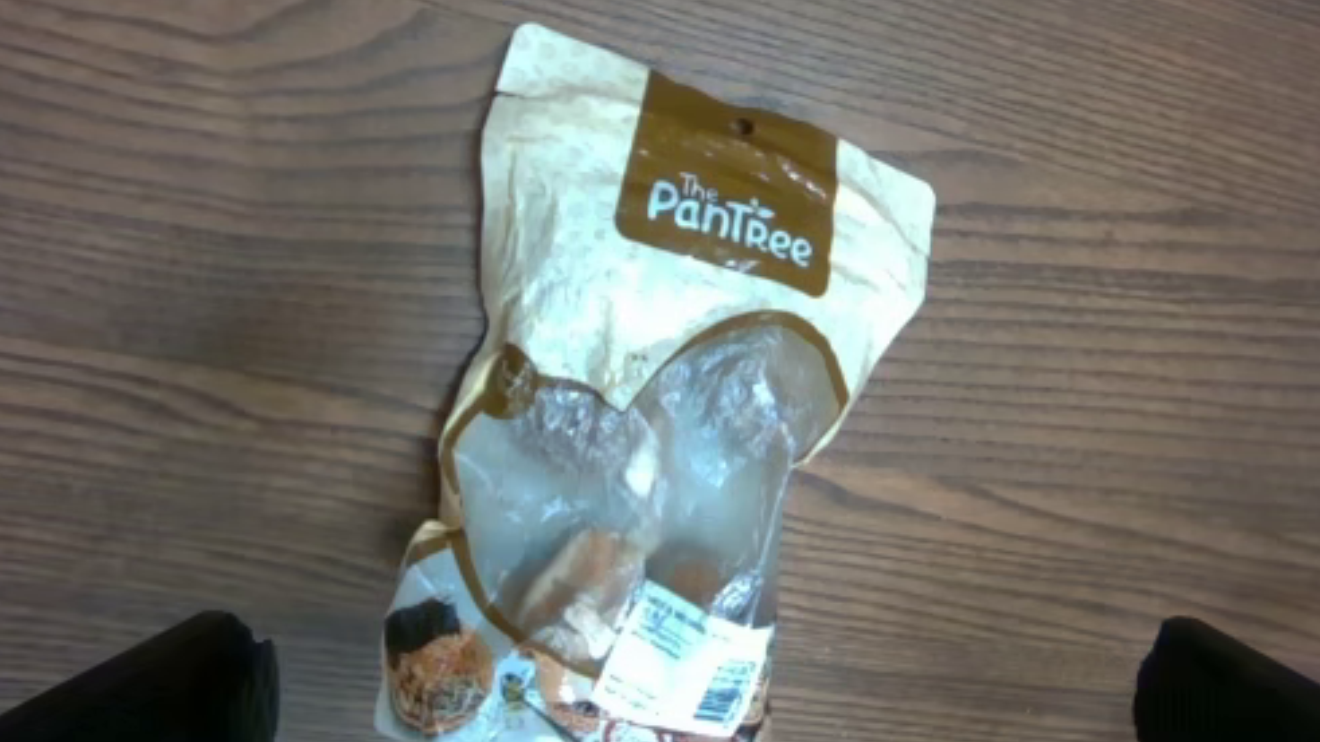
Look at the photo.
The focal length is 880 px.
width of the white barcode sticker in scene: 4.6 centimetres
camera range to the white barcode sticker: 26.6 centimetres
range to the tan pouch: 25.9 centimetres
